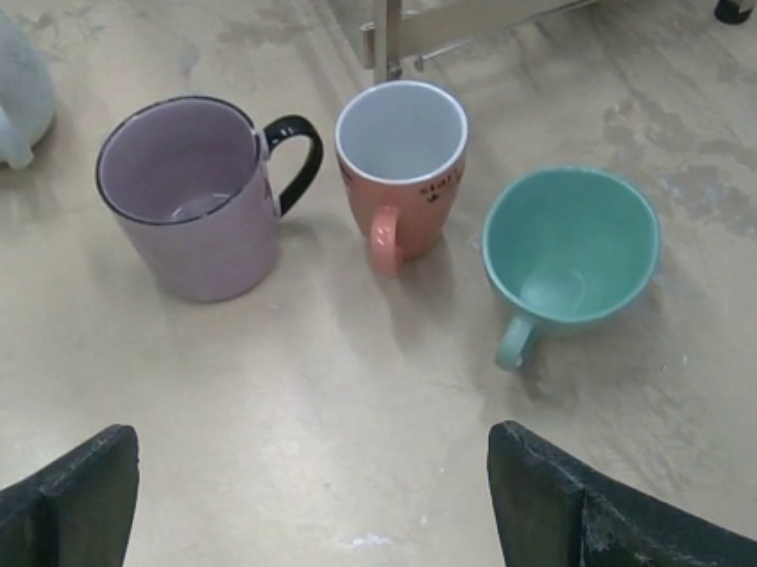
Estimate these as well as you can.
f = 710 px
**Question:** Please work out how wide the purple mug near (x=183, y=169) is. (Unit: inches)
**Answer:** About 4.1 inches

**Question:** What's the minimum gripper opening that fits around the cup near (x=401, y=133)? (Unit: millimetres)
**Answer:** About 61 millimetres

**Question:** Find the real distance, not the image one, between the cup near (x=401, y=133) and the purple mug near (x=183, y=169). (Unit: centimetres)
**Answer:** About 13.2 centimetres

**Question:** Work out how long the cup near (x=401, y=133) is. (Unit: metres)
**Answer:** About 0.094 metres

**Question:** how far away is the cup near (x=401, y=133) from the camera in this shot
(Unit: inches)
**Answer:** About 15.2 inches

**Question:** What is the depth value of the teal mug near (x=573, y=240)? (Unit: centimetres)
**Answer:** About 39.3 centimetres

